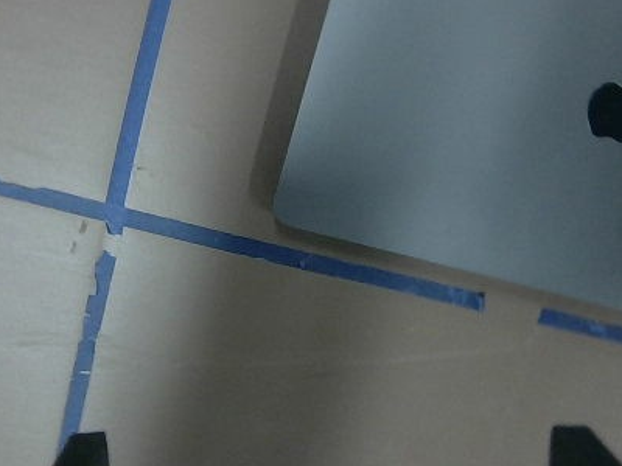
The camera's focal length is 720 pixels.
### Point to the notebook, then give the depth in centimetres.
column 545, row 75, 36.7 centimeters

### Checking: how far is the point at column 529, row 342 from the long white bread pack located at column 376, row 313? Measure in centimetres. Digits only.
can't see any long white bread pack

